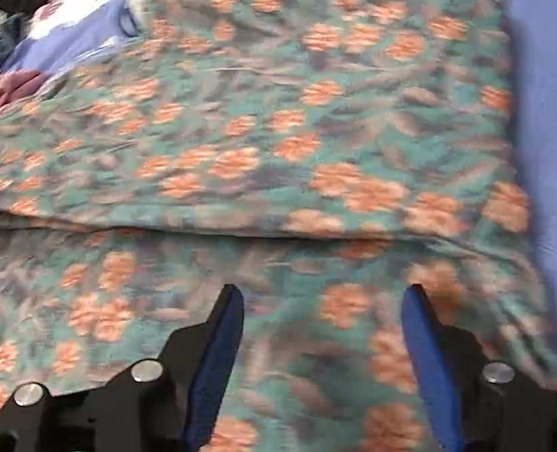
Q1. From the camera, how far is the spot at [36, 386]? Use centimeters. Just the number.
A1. 7.4

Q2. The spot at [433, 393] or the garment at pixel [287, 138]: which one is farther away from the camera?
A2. garment at pixel [287, 138]

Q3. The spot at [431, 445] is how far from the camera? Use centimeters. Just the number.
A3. 10.1

